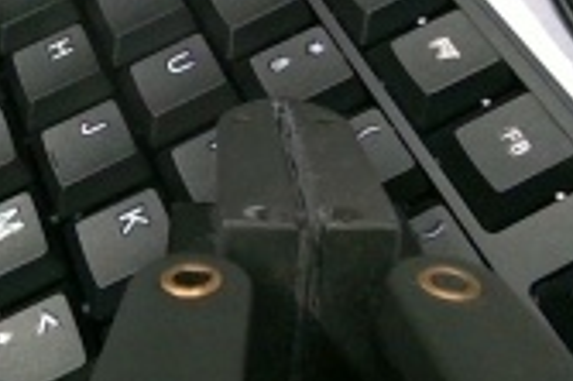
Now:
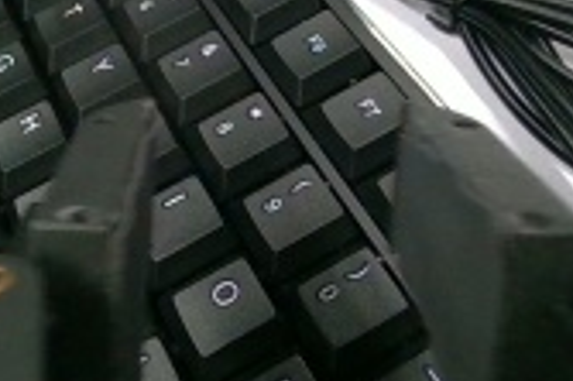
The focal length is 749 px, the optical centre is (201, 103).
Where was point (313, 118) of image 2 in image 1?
[380, 57]
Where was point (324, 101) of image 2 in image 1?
[393, 39]
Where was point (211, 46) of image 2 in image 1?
out of view
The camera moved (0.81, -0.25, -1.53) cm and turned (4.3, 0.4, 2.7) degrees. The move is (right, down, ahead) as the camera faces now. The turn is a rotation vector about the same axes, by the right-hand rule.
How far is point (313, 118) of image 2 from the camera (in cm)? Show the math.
In image 1: (380, 57)
Lens distortion: small
With the camera's turn undone = (380, 57) rotated by (-4.3, -0.4, -2.7) degrees = (373, 105)
Parallax in x = 373 - 313 = 60 px
Pixels from centre = 373 - 201 = 172 px
Depth = (focal length * move right - pixels from centre * move ahead) / parallax = (749 * 0.81 - 172 * (-1.53)) / 60 = (606.69 - (-263.16)) / 60 = 869.85 / 60 = 14.5 cm
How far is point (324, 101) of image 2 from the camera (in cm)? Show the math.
In image 1: (393, 39)
Lens distortion: small
With the camera's turn undone = (393, 39) rotated by (-4.3, -0.4, -2.7) degrees = (385, 87)
Parallax in x = 385 - 324 = 61 px
Pixels from centre = 385 - 201 = 184 px
Depth = (focal length * move right - pixels from centre * move ahead) / parallax = (749 * 0.81 - 184 * (-1.53)) / 61 = (606.69 - (-281.52)) / 61 = 888.21 / 61 = 14.6 cm
